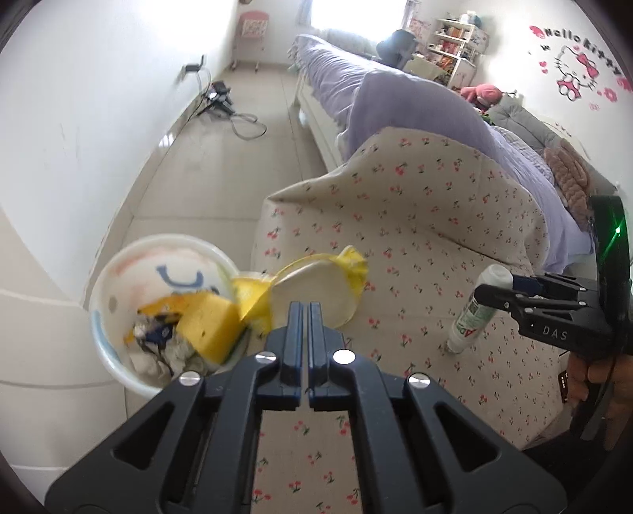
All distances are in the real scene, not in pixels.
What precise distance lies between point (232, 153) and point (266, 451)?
3.354 ft

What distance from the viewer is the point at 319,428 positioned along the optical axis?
16.6cm

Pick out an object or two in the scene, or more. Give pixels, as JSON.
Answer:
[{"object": "wall sticker", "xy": [577, 59]}]

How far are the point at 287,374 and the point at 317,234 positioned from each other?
0.24 metres

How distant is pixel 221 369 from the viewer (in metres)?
0.19

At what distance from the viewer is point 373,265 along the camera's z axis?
29.3 cm

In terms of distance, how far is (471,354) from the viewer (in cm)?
23.8

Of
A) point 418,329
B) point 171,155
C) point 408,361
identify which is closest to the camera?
point 408,361

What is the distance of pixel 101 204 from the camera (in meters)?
0.44

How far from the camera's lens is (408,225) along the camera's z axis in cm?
34.9

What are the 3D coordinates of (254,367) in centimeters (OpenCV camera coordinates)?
(-1.7, 3.8, 7.1)

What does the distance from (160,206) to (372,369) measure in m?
0.80

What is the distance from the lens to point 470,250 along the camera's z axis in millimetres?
352

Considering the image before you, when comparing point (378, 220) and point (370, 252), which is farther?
point (378, 220)

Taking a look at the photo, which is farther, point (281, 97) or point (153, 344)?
point (281, 97)

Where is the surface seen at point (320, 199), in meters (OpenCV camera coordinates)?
(0.019, -0.067, 0.327)

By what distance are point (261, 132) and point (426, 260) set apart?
106.8cm

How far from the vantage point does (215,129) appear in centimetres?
105.4
